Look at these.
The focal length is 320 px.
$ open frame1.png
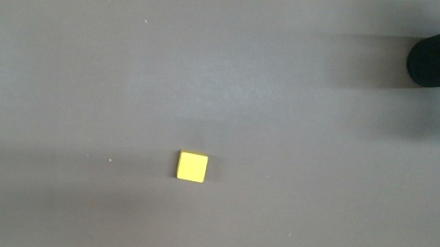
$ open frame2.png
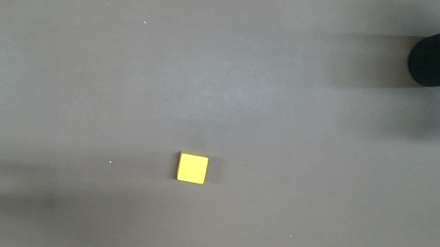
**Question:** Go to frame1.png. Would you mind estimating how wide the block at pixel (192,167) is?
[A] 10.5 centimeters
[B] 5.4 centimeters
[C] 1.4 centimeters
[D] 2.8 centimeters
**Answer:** [B]

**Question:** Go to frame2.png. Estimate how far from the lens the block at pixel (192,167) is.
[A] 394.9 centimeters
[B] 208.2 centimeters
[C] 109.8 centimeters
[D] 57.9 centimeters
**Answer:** [D]

